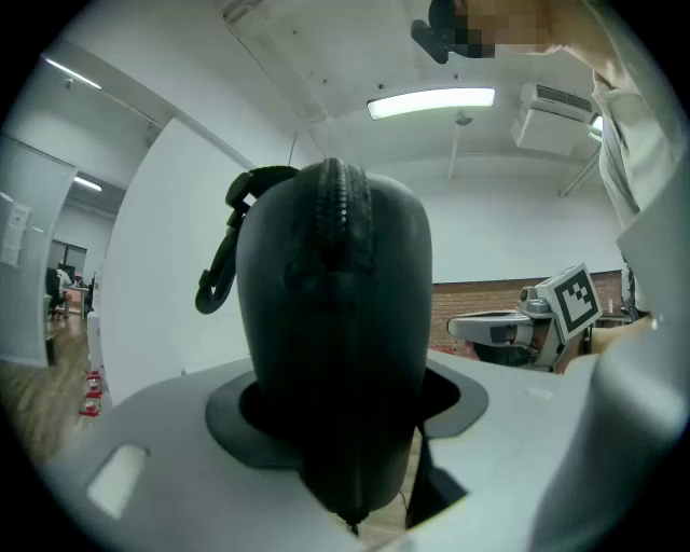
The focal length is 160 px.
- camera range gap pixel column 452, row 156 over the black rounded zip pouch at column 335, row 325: 1.55 m
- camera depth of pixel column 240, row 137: 0.84 m
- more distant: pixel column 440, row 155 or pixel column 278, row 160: pixel column 440, row 155
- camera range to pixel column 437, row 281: 1.99 m
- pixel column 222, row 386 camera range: 0.06 m
